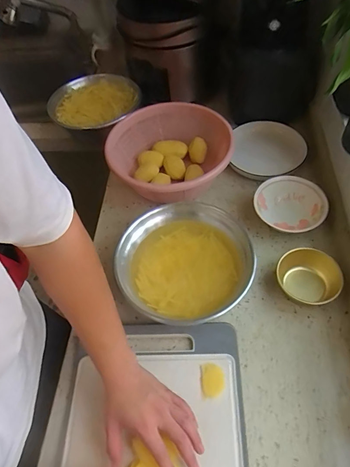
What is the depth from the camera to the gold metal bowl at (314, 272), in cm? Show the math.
Edges: (276, 276), (343, 276)
Real size across the view ~ 12.7 cm
Size in the image = 343 - 276 = 67 px
Focal length ~ 340 px
Depth = focal length * real size / size in the image = 340 * 12.7 / 67 = 64.4 cm
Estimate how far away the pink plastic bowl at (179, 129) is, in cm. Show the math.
Edges: (104, 152), (232, 152)
Real size across the view ~ 30.8 cm
Size in the image = 232 - 104 = 128 px
Depth = focal length * real size / size in the image = 340 * 30.8 / 128 = 81.8 cm
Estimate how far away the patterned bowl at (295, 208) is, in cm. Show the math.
Edges: (252, 203), (328, 203)
Real size across the view ~ 16.7 cm
Size in the image = 328 - 252 = 76 px
Depth = focal length * real size / size in the image = 340 * 16.7 / 76 = 74.7 cm
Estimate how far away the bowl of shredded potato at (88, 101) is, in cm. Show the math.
Edges: (47, 108), (140, 96)
Real size across the view ~ 26.0 cm
Size in the image = sqrt((140 - 47)**2 + (108 - 96)**2) = 94 px
Depth = focal length * real size / size in the image = 340 * 26.0 / 94 = 94.0 cm
